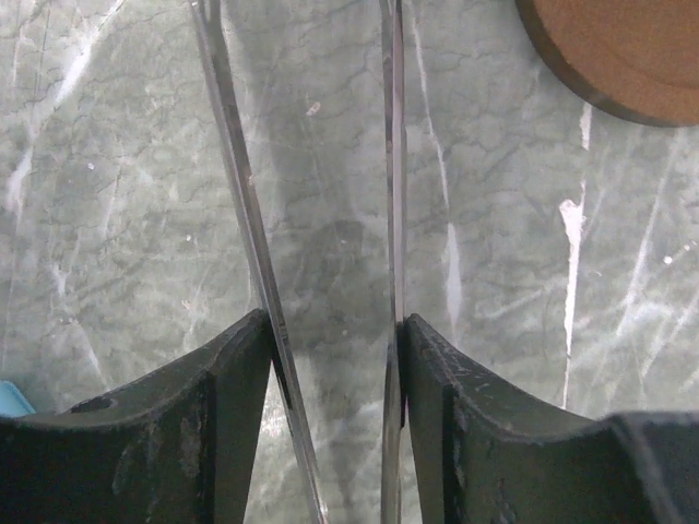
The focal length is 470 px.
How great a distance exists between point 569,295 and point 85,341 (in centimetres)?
16.5

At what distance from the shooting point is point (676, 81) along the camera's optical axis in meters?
0.134

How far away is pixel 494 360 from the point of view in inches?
6.28

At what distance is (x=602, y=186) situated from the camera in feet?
0.485

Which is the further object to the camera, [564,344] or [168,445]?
[564,344]

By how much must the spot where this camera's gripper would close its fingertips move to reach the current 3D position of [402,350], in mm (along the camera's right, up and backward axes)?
(21, -10, 0)

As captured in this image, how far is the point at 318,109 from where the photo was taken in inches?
5.75

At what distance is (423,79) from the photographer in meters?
0.143

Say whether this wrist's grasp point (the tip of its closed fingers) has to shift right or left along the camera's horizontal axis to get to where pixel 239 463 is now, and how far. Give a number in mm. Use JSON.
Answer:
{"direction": "left", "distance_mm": 21}

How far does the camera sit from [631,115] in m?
0.139

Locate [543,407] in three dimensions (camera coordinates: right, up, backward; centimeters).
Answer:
(3.2, -2.4, -7.7)

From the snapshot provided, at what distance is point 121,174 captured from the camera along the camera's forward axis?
5.95 inches

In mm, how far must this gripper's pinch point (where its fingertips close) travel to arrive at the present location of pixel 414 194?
47

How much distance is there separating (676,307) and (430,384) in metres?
0.110

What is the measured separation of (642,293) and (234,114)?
0.475 feet

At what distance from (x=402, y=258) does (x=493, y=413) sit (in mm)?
85

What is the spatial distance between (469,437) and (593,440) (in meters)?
0.029

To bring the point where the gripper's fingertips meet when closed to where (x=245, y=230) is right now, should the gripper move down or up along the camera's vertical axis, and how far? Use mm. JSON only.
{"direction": "up", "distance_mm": 28}

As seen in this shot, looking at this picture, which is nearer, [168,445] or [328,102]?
[168,445]

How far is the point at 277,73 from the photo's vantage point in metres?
0.144

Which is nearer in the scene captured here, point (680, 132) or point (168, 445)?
point (168, 445)

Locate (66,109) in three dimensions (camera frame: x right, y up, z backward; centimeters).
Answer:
(-8.9, 4.8, -14.8)

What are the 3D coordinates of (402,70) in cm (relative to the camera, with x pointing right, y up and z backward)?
(1.6, 5.8, -14.3)

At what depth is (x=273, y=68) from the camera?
0.144 metres

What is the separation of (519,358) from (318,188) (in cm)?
8.8
